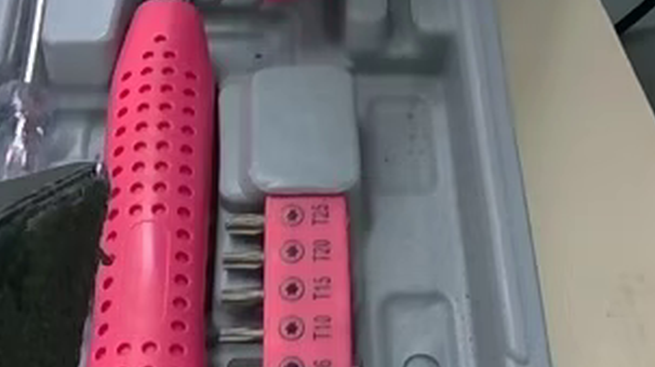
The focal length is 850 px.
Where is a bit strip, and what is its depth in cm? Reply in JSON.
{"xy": [303, 307], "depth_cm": 15.4}
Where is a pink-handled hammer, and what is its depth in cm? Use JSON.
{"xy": [156, 234], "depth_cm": 15.6}
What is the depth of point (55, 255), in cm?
8.2
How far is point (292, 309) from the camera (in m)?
0.154
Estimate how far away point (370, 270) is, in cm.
16.9
